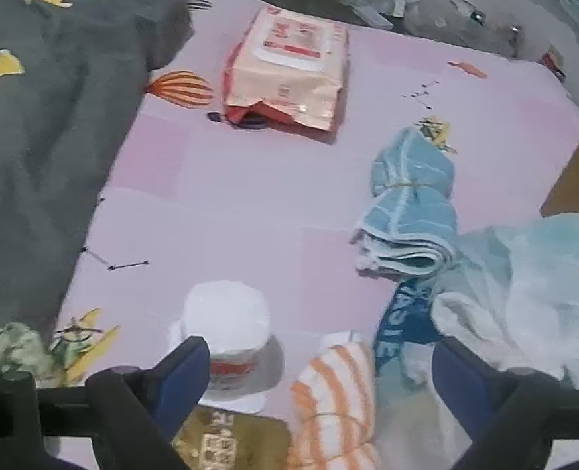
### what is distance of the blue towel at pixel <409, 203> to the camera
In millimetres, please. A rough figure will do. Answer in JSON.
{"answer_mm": 370}

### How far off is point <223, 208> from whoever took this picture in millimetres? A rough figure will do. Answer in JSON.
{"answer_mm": 375}

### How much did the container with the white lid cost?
Can't tell from the photo.

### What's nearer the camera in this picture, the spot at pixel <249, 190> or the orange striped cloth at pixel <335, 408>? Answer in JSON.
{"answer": "orange striped cloth"}

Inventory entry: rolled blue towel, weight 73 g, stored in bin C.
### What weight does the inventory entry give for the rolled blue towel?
The entry gives a weight of 73 g.

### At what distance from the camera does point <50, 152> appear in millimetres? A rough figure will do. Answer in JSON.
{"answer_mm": 327}

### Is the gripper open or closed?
The gripper is open.

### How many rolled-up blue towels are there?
There is one rolled-up blue towel.

